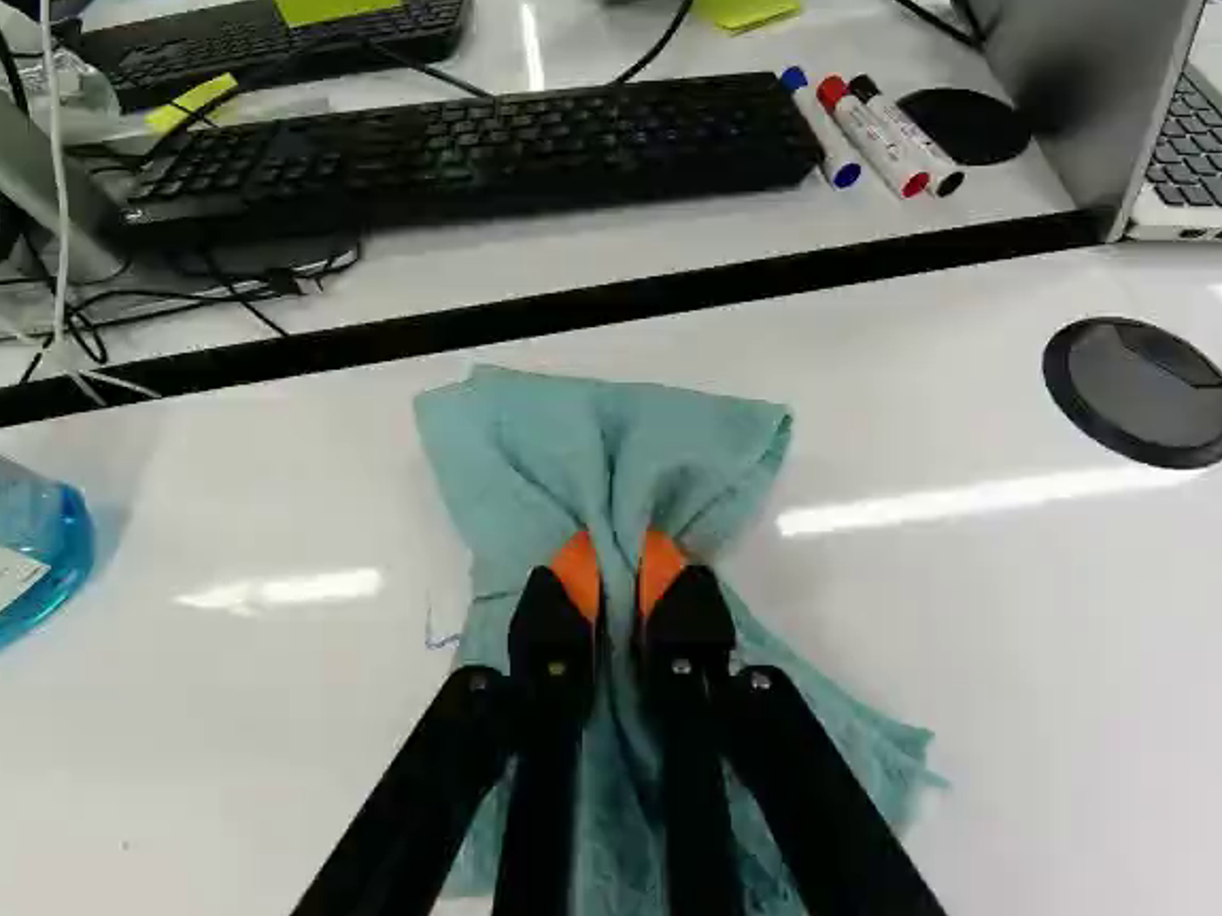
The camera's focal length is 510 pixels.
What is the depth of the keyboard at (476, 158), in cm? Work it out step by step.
Real span ~ 42.7 cm
Endpoints: (130, 193), (809, 125)
Span in the image = sqrt((809 - 130)**2 + (193 - 125)**2) = 682 px
Distance from the camera = focal length * real span / span in the image = 510 * 42.7 / 682 = 31.9 cm
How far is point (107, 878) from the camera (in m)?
0.176
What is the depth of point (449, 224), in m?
0.328
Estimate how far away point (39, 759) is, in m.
0.197
